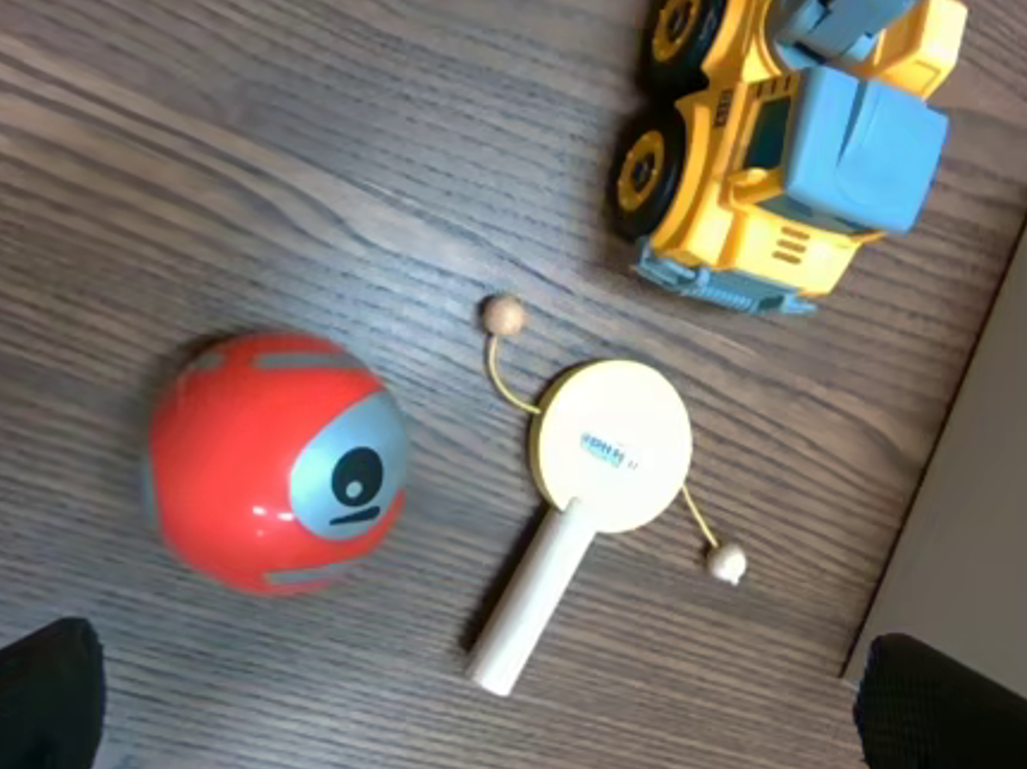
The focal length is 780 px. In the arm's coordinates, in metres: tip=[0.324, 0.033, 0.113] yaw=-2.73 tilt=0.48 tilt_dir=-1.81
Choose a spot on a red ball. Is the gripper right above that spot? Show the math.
Red ball: at (278, 440)
Spot straight below the gripper: (379, 515)
Offset right in the image ~ -0.021 m
Offset up in the image ~ 0.018 m
Image right, in the arm's axes = (cos(yaw), sin(yaw)) = (cos(-2.73), sin(-2.73)) = (-0.916, -0.400)
Image up, in the arm's axes = (-sin(yaw), cos(yaw)) = (0.400, -0.916)
Move = offset right * image right + offset up * image up = -0.021 * (-0.916, -0.400) + 0.018 * (0.400, -0.916) = (0.026, -0.008) m
Target = tip + move = (0.324, 0.033) + (0.026, -0.008) = (0.350, 0.025) m
Distance to move = sqrt(0.026**2 + (-0.008)**2) = 0.027 m
Lined up (within 0.02 m)? 0.027 >= 0.02, so no
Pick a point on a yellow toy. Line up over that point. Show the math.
Yellow toy: at (777, 168)
Spot straight below the gripper: (379, 515)
Offset right in the image ~ 0.090 m
Offset up in the image ~ 0.078 m
Image right, in the arm's axes = (cos(yaw), sin(yaw)) = (cos(-2.73), sin(-2.73)) = (-0.916, -0.400)
Image up, in the arm's axes = (-sin(yaw), cos(yaw)) = (0.400, -0.916)
Move = offset right * image right + offset up * image up = 0.090 * (-0.916, -0.400) + 0.078 * (0.400, -0.916) = (-0.051, -0.107) m
Target = tip + move = (0.324, 0.033) + (-0.051, -0.107) = (0.273, -0.074) m
Distance to move = sqrt((-0.051)**2 + (-0.107)**2) = 0.119 m
Already lined up (within 0.02 m)? 0.119 >= 0.02, so no
